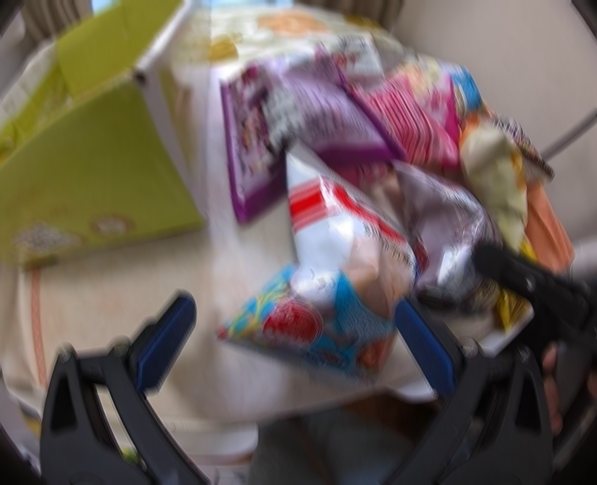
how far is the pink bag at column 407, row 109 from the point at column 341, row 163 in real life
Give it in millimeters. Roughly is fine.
93
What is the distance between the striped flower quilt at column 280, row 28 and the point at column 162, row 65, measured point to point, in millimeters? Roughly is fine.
969
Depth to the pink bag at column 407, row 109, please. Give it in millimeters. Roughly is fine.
167
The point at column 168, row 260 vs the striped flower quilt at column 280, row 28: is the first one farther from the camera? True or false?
false
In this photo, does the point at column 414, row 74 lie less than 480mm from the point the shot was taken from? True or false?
true
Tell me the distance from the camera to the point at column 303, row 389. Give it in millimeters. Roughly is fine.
132
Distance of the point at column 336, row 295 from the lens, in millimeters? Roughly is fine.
93
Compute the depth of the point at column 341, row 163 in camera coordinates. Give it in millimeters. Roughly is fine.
151
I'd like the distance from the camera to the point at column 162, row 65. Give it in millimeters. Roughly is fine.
59
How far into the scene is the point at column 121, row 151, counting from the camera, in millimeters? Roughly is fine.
68
